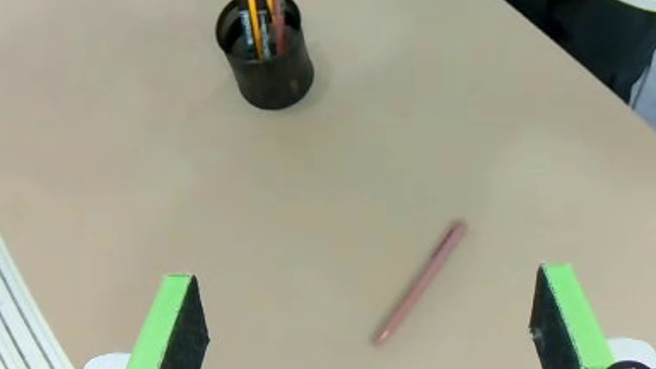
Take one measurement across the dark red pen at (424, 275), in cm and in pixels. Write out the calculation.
Actual size ~ 13.8 cm
Endpoints: (377, 345), (462, 221)
Apparent size = sqrt((462 - 377)**2 + (345 - 221)**2) = 150 px
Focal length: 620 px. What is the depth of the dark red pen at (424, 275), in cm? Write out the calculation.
Depth = focal length * actual size / apparent size = 620 * 13.8 / 150 = 57.0 cm
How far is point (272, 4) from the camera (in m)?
0.572
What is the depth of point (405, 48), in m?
0.661
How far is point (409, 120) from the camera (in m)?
0.622
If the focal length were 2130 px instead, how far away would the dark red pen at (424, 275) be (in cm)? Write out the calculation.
Depth = focal length * actual size / apparent size = 2130 * 13.8 / 150 = 196.0 cm
